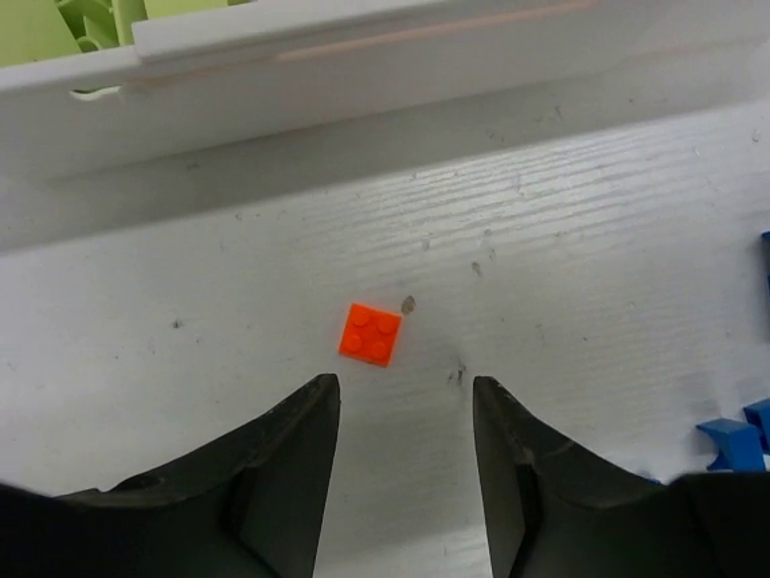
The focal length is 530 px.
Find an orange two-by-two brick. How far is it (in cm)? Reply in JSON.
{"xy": [371, 329], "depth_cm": 16.1}
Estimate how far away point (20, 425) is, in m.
0.155
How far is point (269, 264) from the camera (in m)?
0.161
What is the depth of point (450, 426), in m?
0.164
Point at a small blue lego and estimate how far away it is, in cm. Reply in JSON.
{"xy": [769, 416], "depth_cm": 16.6}
